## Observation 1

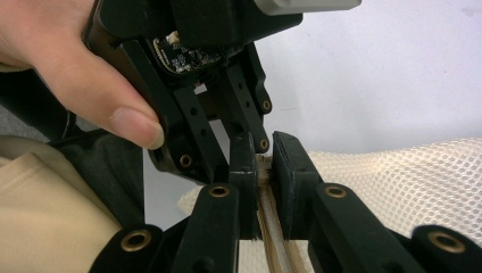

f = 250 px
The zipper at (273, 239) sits 10.8 cm from the camera.
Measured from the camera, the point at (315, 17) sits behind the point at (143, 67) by 15.2 cm.
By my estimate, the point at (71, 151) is 27.5 cm from the camera.
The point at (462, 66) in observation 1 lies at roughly 21.3 cm from the camera.
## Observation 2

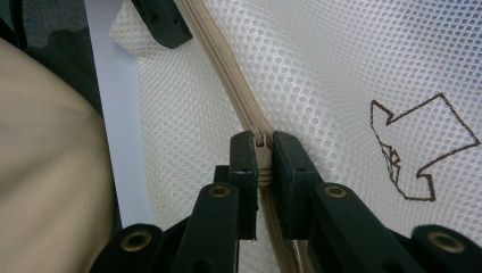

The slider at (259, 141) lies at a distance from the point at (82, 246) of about 16.8 cm.
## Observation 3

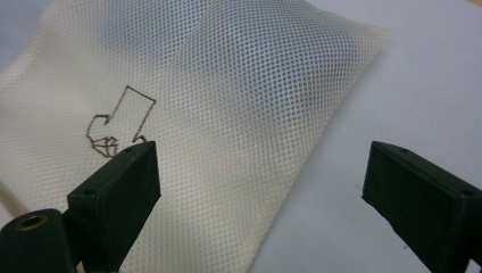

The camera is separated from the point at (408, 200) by 7.7 cm.
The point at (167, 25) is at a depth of 21.0 cm.
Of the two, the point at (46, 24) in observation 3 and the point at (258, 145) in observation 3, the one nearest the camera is the point at (258, 145) in observation 3.
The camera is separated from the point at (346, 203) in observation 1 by 7.7 cm.
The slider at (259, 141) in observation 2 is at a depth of 9.8 cm.
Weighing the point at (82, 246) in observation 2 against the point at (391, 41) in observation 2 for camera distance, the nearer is the point at (391, 41) in observation 2.
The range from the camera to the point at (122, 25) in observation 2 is 16.6 cm.
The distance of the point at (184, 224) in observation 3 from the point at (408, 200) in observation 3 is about 14.6 cm.
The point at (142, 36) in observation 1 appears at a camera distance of 8.2 cm.
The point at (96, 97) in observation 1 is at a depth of 7.8 cm.
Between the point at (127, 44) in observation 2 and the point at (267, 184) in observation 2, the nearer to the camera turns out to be the point at (267, 184) in observation 2.
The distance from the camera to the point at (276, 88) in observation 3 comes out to 19.2 cm.
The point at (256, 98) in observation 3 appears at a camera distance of 19.4 cm.
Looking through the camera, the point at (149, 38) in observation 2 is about 17.0 cm away.
